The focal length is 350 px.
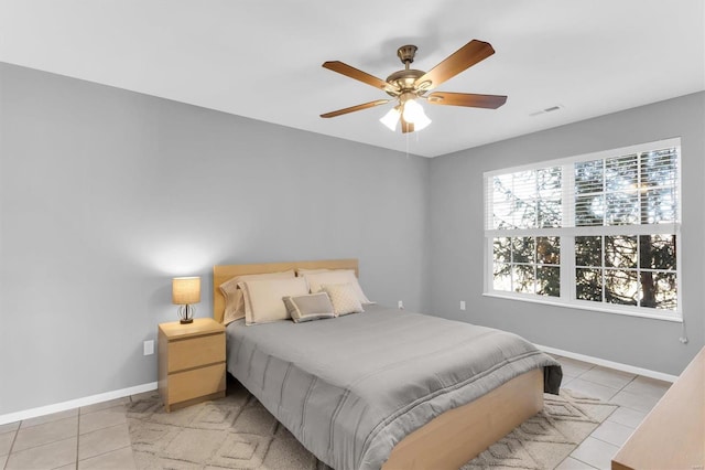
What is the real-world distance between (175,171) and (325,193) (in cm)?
168

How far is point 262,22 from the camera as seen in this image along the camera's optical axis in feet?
6.94

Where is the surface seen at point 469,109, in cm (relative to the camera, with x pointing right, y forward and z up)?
(115, 349, 123)

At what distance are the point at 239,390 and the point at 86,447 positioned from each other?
3.57 feet

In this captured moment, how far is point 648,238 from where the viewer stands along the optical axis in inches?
136

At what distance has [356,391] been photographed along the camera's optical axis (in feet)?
5.88

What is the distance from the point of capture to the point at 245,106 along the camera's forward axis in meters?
3.39

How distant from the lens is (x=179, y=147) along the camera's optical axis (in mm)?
3275

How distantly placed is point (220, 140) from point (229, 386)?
2.31 m

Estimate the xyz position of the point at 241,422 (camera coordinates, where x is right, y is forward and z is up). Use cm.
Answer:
(-79, 254, -133)

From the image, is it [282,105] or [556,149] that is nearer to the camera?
[282,105]

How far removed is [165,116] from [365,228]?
2.58 metres

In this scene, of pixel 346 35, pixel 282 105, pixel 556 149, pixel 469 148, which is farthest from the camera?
pixel 469 148

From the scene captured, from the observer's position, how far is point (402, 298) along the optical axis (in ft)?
16.6

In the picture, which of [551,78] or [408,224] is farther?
[408,224]

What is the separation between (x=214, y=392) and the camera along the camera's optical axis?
285cm

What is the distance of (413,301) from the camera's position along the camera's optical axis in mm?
5188

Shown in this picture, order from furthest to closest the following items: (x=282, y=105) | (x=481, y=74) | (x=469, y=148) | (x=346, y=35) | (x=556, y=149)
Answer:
(x=469, y=148)
(x=556, y=149)
(x=282, y=105)
(x=481, y=74)
(x=346, y=35)

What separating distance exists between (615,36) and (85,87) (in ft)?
12.8

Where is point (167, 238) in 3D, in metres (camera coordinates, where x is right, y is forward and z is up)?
(-1.67, 3.20, -0.03)

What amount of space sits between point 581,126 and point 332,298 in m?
3.24

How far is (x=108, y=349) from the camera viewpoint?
2.93 meters

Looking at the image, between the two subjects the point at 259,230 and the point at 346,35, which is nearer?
the point at 346,35
